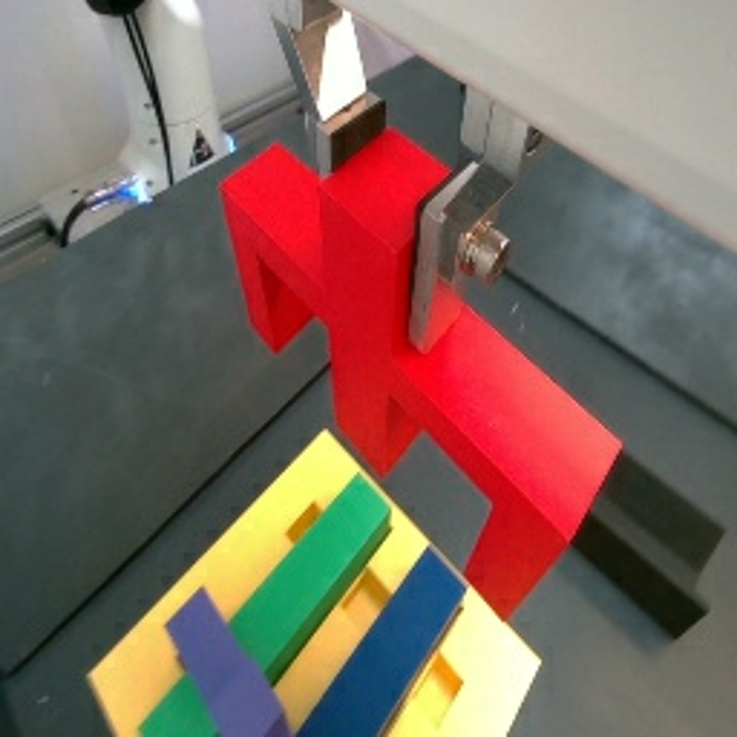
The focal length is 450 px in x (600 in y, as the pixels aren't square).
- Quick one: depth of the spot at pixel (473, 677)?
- 12.6 in
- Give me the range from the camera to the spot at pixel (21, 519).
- 14.3 in
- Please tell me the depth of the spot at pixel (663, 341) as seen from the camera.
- 21.4 in
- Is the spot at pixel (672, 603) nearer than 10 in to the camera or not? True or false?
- false
